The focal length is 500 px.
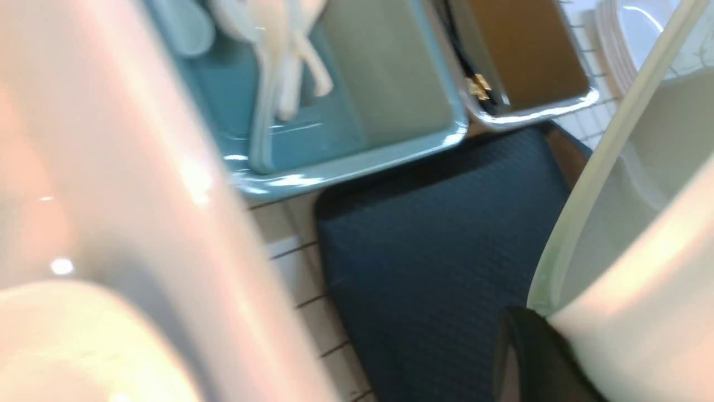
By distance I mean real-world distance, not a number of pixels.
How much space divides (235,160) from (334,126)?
99 millimetres

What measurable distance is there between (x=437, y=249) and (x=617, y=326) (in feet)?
1.235

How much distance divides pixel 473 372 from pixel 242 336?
284mm

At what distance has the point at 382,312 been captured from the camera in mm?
402

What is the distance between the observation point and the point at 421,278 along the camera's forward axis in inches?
17.21

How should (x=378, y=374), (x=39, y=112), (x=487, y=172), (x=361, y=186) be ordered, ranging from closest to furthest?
(x=39, y=112)
(x=378, y=374)
(x=361, y=186)
(x=487, y=172)

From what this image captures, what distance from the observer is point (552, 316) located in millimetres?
106

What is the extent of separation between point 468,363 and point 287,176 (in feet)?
0.838

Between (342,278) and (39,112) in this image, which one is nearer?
(39,112)

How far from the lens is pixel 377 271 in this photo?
0.411 metres

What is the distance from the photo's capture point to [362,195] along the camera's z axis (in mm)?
422

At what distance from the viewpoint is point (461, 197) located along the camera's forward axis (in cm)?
49.3

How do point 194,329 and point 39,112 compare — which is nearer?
point 194,329

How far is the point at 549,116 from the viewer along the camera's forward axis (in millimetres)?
465

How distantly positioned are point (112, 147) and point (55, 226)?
0.327ft

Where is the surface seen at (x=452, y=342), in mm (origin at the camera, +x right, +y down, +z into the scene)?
(80, 116, 434)

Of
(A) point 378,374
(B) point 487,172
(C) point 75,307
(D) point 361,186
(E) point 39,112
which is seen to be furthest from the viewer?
(B) point 487,172

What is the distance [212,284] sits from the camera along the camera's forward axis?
212 mm

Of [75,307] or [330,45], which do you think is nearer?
[75,307]

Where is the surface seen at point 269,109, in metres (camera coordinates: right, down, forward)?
(-0.069, -0.074, 0.384)

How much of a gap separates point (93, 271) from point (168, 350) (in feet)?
0.319

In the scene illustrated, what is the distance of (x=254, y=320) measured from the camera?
0.204 m

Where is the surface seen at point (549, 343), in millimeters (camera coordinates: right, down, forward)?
(35, 25, 94)
